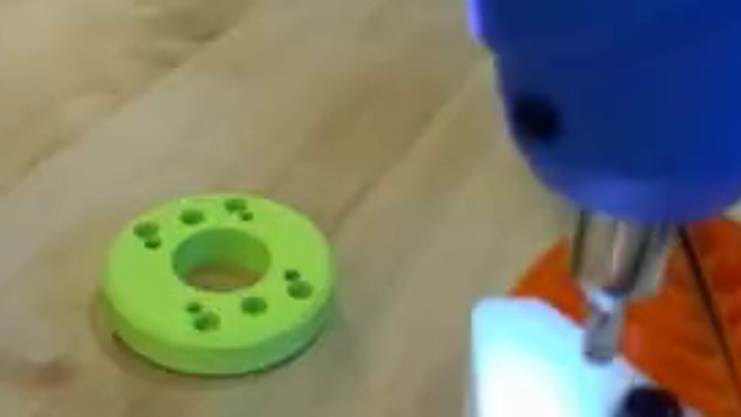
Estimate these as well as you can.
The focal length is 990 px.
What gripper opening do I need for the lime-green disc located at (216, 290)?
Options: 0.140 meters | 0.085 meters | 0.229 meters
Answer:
0.085 meters
